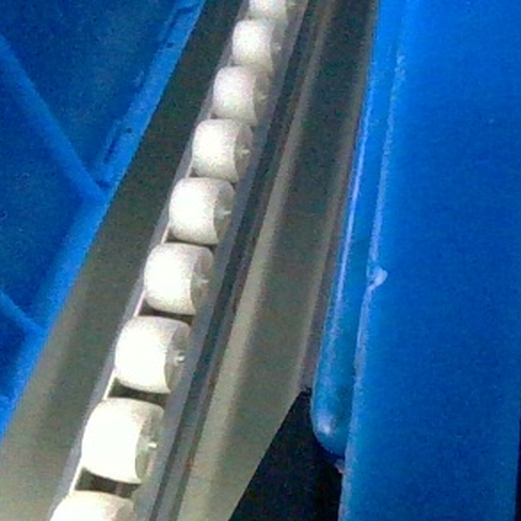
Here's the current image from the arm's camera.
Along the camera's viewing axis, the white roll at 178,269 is 30.2 cm out.
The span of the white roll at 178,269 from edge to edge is 2.7 cm.
